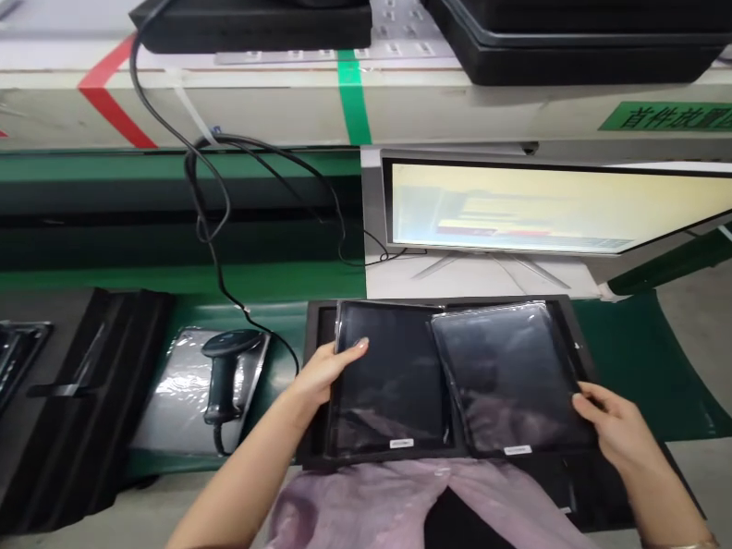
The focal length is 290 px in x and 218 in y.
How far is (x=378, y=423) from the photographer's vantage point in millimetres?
482

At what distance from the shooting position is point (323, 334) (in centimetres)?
47.7

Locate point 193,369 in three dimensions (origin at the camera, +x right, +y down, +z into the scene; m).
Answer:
(-0.296, 0.219, 0.526)

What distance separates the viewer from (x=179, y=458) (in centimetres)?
46.4

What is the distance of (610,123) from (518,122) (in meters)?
0.072

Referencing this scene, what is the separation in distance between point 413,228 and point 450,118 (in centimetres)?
27.4

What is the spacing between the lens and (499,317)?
0.387 metres

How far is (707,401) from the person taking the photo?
46.9 centimetres

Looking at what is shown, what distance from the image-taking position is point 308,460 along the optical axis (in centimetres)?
37.9

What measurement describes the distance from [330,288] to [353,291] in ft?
0.153

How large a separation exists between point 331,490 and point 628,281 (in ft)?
2.060

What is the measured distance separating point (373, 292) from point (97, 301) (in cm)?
44.9

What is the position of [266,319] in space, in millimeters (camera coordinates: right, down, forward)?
(-198, 122, 606)

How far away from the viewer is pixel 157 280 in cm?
58.9

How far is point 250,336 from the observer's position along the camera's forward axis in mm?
503

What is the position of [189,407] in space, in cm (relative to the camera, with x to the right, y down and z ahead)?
(-28.5, 28.7, 48.9)

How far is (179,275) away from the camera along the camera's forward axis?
1.967ft

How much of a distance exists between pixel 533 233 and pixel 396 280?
0.270 metres
